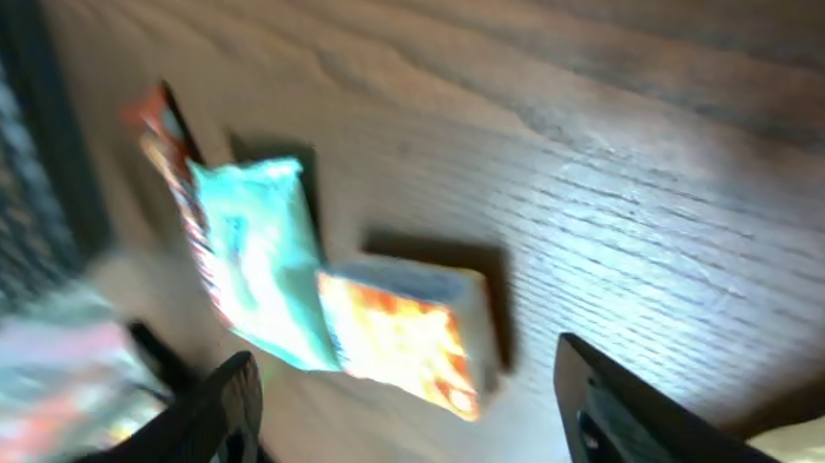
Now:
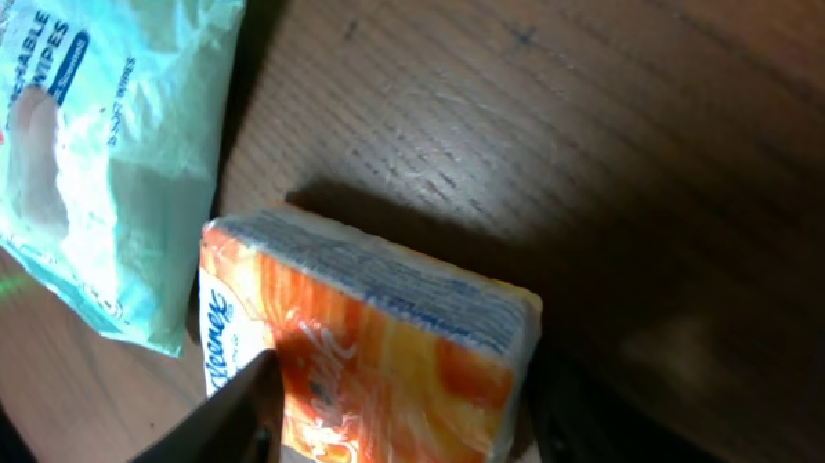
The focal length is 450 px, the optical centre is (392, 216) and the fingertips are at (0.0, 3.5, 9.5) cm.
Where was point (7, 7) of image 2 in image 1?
[214, 219]
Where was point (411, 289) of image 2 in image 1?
[412, 284]
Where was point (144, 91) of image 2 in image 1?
[272, 233]
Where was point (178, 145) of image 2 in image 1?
[295, 250]
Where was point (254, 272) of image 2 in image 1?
[345, 293]
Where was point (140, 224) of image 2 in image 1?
[294, 296]
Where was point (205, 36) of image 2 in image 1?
[286, 199]
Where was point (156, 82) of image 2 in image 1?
[276, 227]
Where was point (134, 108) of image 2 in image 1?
[271, 241]
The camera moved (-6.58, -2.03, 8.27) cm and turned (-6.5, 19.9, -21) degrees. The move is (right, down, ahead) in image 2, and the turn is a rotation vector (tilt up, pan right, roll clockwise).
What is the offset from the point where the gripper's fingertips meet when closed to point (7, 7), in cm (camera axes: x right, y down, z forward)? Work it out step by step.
In image 1: (214, 219)
Lens distortion: small
Corrected for the turn = (214, 219) rotated by (6.5, -19.9, 21) degrees = (18, 49)
Disparity in y = 49 − 7 = 42 px
Pixels from centre = 49 − 216 = -167 px
Depth = (focal length × move down − pixels from centre × move ahead) / disparity = (450 × (-2.03) − (-167) × 8.27) / 42 = (-913.5 − (-1381.09)) / 42 = 467.59 / 42 = 11.1 cm
Right of the camera = (x − centre x) × depth / focal length = (7 − 392) × 11.1 / 450 = -9.5 cm
Down from the camera = (y − centre y) × depth / focal length = (7 − 216) × 11.1 / 450 = -5.2 cm
From the fingertips = (right, down, depth) − fingertips = (-9.5, -5.2, 11.1) − (0.0, 3.5, 9.5) = (-9.5, -8.7, 1.6) cm
Between the fingers? no
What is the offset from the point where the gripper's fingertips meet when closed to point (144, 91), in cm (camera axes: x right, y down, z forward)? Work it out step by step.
In image 1: (272, 233)
Lens distortion: small
Corrected for the turn = (272, 233) rotated by (6.5, -19.9, 21) degrees = (93, 96)
Disparity in x = 93 − 144 = -51 px
Pixels from centre = 93 − 392 = -299 px
Depth = (focal length × move right − pixels from centre × move ahead) / disparity = (450 × (-6.58) − (-299) × 8.27) / (-51) = (-2961 − (-2472.73)) / (-51) = -488.27 / (-51) = 9.6 cm
Right of the camera = (x − centre x) × depth / focal length = (144 − 392) × 9.6 / 450 = -5.3 cm
Down from the camera = (y − centre y) × depth / focal length = (91 − 216) × 9.6 / 450 = -2.7 cm
From the fingertips = (right, down, depth) − fingertips = (-5.3, -2.7, 9.6) − (0.0, 3.5, 9.5) = (-5.3, -6.2, 0.1) cm
Between the fingers? no
